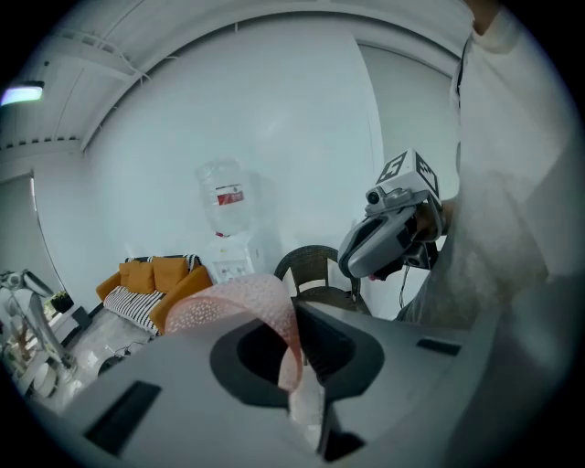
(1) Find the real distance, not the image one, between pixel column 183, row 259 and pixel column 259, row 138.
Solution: It comes to 120.1 centimetres.
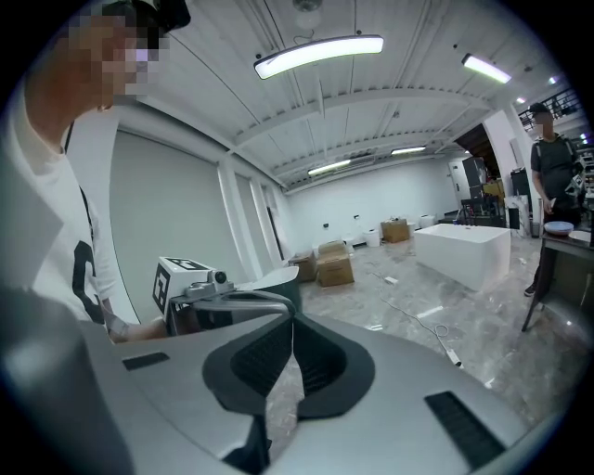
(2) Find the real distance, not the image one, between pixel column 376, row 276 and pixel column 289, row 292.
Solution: It comes to 166.4 centimetres.
